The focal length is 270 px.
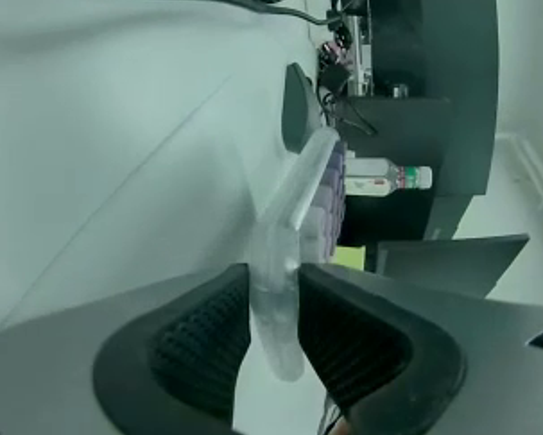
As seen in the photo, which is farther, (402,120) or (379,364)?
(402,120)

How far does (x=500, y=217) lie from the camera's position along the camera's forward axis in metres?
2.473

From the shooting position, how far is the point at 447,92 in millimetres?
576

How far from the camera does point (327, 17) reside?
32.0cm

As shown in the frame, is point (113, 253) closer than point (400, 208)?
Yes

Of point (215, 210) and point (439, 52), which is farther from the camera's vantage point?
point (439, 52)

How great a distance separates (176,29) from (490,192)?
3.609m

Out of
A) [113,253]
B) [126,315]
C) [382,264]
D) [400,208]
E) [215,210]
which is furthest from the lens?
[400,208]

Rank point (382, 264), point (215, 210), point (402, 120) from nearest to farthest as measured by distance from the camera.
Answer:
1. point (215, 210)
2. point (402, 120)
3. point (382, 264)

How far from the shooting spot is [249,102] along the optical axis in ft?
0.621

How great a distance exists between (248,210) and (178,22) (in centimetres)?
14.2

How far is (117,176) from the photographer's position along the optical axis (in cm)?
9.3

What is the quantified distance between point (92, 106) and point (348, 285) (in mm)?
107

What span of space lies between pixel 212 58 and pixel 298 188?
0.296 ft

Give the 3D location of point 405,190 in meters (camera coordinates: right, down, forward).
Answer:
(0.322, -0.052, 0.619)

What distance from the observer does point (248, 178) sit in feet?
0.668

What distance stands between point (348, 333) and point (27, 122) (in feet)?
0.382

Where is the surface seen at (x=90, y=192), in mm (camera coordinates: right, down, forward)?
(-61, -5, 83)

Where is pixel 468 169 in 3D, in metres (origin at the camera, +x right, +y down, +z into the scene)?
(0.566, -0.106, 0.678)

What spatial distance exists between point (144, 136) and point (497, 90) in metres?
0.841

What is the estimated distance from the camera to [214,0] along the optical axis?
101 millimetres

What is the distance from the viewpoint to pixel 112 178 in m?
0.091

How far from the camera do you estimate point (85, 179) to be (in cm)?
8.0
